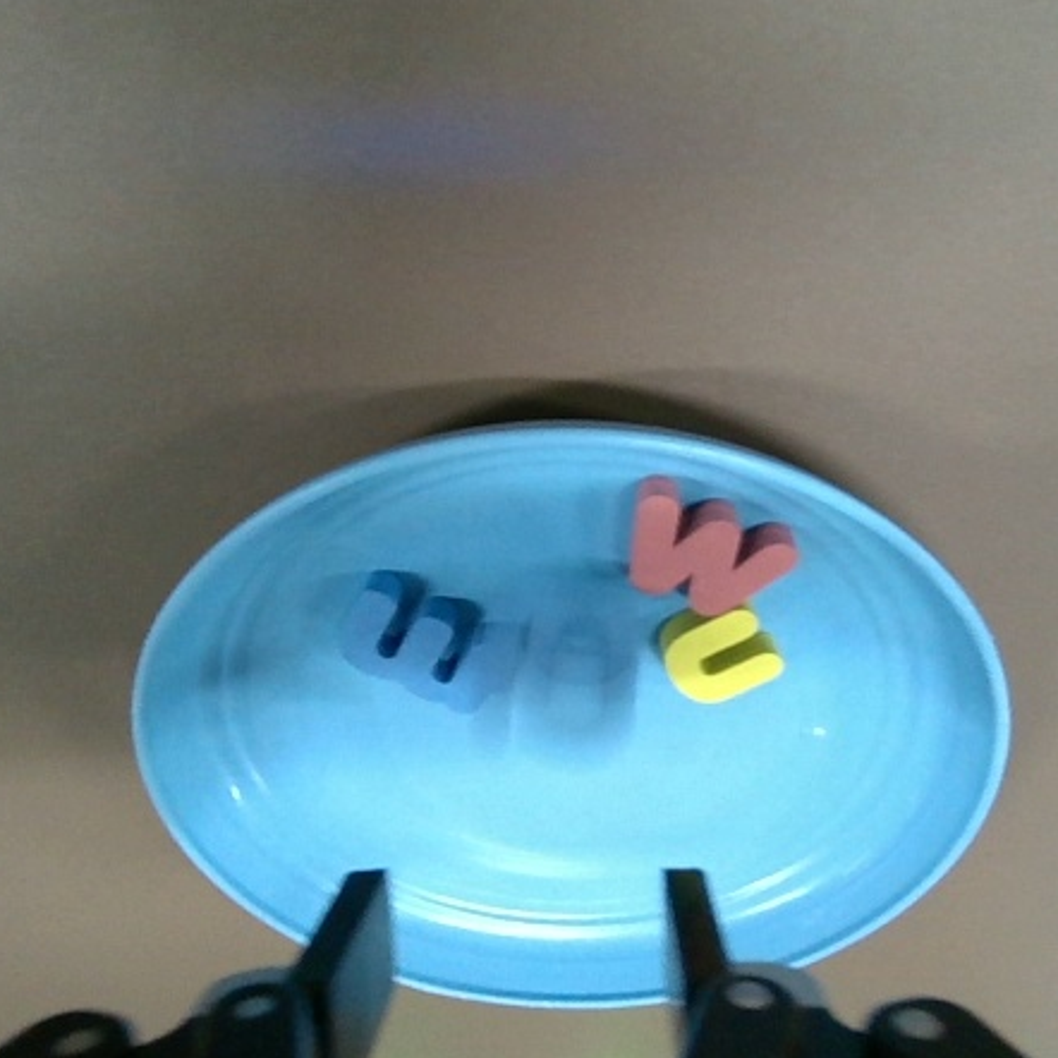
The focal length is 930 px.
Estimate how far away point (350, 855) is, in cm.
25.5
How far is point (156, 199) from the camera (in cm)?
15.6
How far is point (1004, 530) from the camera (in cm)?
19.7
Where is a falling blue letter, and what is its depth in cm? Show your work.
Location: (558, 690)
Edges: (525, 657), (635, 671)
Size in the image = √((635 - 525)² + (671 - 657)²) = 111 px
Real size ≈ 2.6 cm
Depth = focal length × real size / size in the image = 930 × 2.6 / 111 = 21.8 cm
